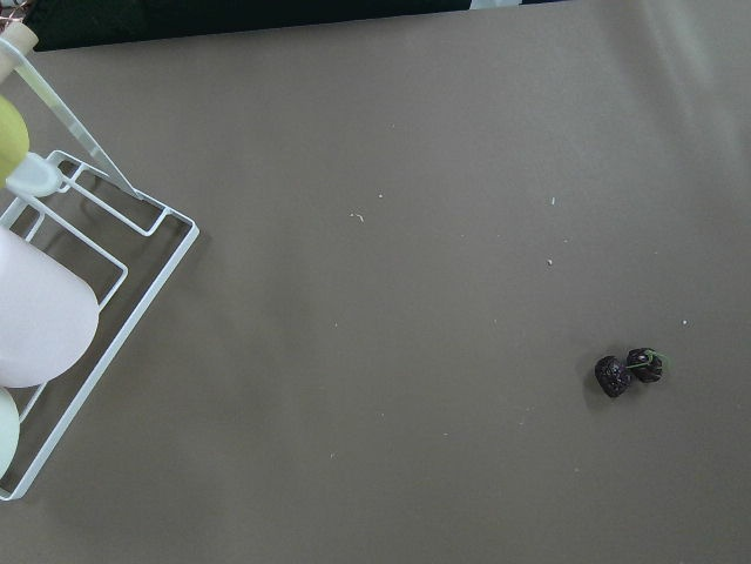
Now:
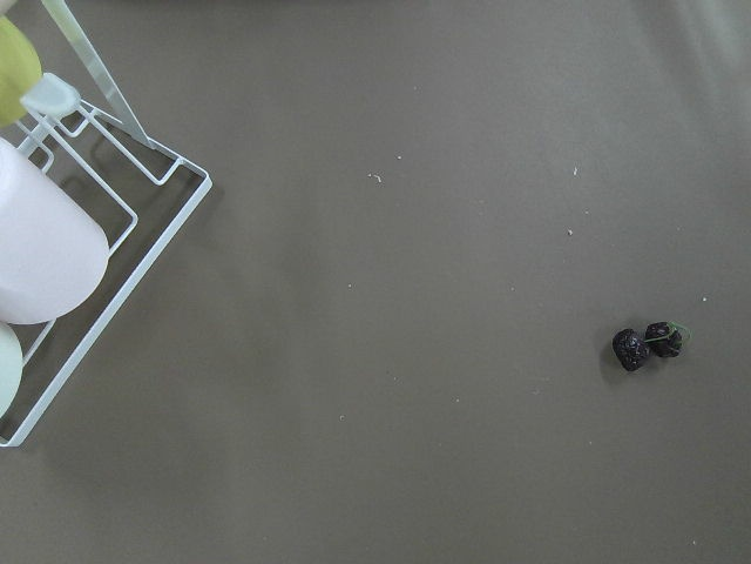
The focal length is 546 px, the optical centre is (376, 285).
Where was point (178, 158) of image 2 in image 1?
[165, 208]
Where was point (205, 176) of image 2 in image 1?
[192, 225]
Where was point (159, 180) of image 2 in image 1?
[146, 231]
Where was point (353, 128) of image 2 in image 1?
[335, 169]
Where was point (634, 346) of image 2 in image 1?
[615, 373]
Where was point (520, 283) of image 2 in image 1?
[502, 315]
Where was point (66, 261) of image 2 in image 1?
[56, 328]
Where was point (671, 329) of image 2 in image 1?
[650, 356]
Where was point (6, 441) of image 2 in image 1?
[9, 494]
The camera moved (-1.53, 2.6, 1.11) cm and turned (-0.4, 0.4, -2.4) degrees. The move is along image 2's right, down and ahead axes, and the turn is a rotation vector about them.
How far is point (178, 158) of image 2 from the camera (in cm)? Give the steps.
Match in image 1: (165, 208)
Lens distortion: small
With the camera's turn undone = (165, 208) rotated by (0.4, -0.4, 2.4) degrees = (164, 195)
Parallax in y = 195 - 158 = 37 px
Pixels from centre = 195 - 285 = -90 px
Depth = (focal length * move down - pixels from centre * move ahead) / parallax = (546 * 2.6 - (-90) * 1.11) / 37 = (1419.6 - (-99.9)) / 37 = 1519.5 / 37 = 41.1 cm
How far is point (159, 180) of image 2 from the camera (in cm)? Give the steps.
Match in image 1: (146, 231)
Lens distortion: small
With the camera's turn undone = (146, 231) rotated by (0.4, -0.4, 2.4) degrees = (144, 217)
Parallax in y = 217 - 180 = 37 px
Pixels from centre = 217 - 285 = -68 px
Depth = (focal length * move down - pixels from centre * move ahead) / parallax = (546 * 2.6 - (-68) * 1.11) / 37 = (1419.6 - (-75.48)) / 37 = 1495.08 / 37 = 40.4 cm
